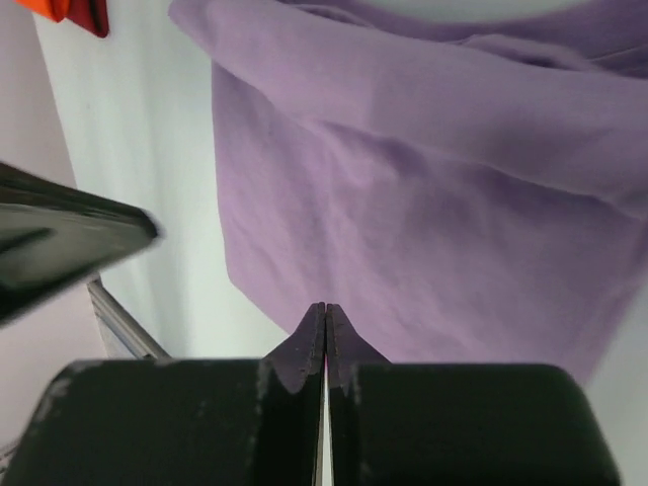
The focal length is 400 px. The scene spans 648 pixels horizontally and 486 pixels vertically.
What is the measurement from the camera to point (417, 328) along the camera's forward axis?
0.224 meters

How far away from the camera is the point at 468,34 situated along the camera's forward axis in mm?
164

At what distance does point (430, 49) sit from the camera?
6.25 inches

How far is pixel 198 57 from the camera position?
0.279 metres

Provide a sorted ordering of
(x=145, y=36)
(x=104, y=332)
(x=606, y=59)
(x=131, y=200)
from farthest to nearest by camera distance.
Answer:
(x=104, y=332) > (x=131, y=200) > (x=145, y=36) > (x=606, y=59)

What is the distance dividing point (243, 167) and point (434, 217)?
13.2 centimetres

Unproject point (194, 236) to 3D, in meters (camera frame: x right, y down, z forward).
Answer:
(-0.123, -0.001, 0.372)

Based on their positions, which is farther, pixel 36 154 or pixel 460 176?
pixel 36 154

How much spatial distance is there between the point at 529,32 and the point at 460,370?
0.156m

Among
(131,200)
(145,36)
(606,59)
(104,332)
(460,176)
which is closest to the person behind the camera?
(606,59)

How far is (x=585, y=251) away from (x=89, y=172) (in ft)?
1.827

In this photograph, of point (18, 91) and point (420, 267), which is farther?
point (18, 91)

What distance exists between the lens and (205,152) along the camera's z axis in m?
0.318

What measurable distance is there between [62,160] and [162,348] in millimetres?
295

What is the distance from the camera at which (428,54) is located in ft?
0.522

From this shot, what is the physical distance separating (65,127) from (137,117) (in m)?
0.220

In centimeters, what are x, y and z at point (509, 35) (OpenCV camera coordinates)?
(6.9, -7.6, 15.4)

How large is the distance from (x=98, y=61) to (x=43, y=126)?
0.669 ft

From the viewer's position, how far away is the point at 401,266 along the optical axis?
0.707 feet

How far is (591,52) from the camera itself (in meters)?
0.139

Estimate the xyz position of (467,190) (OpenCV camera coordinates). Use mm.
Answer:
(62, -21, 182)

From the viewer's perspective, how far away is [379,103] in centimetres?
18.7

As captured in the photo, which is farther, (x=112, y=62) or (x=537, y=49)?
(x=112, y=62)
